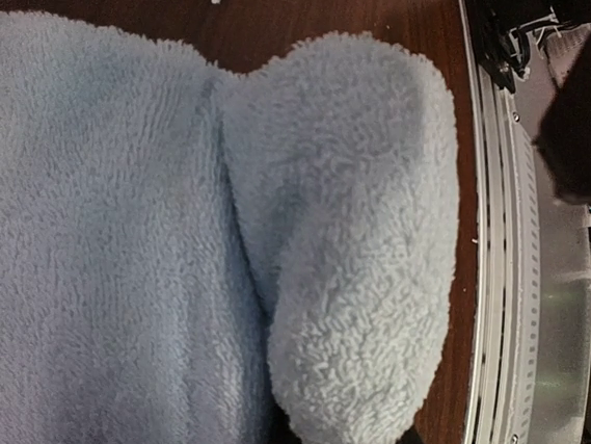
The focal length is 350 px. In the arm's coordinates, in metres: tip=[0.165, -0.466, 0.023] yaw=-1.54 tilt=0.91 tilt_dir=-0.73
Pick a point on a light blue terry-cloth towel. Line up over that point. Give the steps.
Light blue terry-cloth towel: at (224, 242)
Where the gripper would land: (306, 401)
Offset right in the picture ≈ -0.038 m
Offset up in the picture ≈ 0.047 m
Picture right, in the arm's axes = (cos(yaw), sin(yaw)) = (cos(-1.54), sin(-1.54)) = (0.031, -1.000)
Picture up, in the arm's axes = (-sin(yaw), cos(yaw)) = (1.000, 0.031)
Move = offset right × picture right + offset up × picture up = -0.038 × (0.031, -1.000) + 0.047 × (1.000, 0.031) = (0.046, 0.039) m
Target = tip + move = (0.165, -0.466) + (0.046, 0.039) = (0.211, -0.427) m
Distance to move = √(0.046² + 0.039²) = 0.060 m
Lined up to begin with (within 0.02 m)? 0.060 ≥ 0.02, so no
